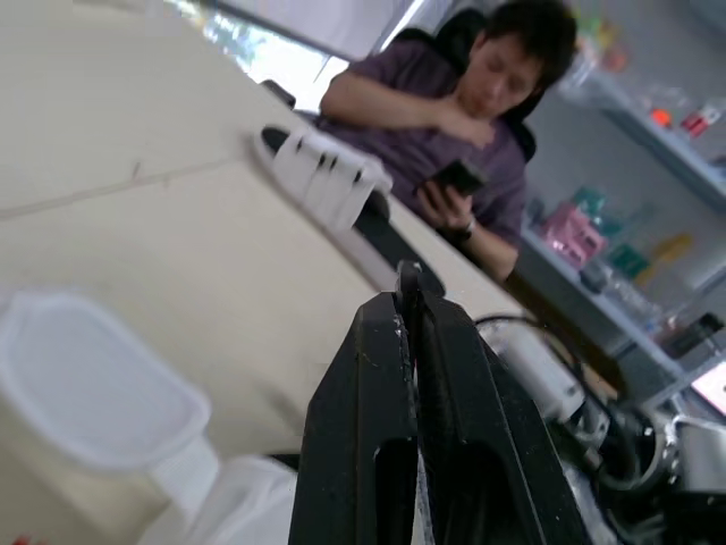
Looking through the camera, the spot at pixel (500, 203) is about 41 inches away.
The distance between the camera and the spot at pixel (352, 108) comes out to 38 inches.
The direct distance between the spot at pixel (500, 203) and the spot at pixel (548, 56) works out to 13 inches.
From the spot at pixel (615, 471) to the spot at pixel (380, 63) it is 38 inches.
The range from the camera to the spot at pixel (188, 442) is 6 inches.
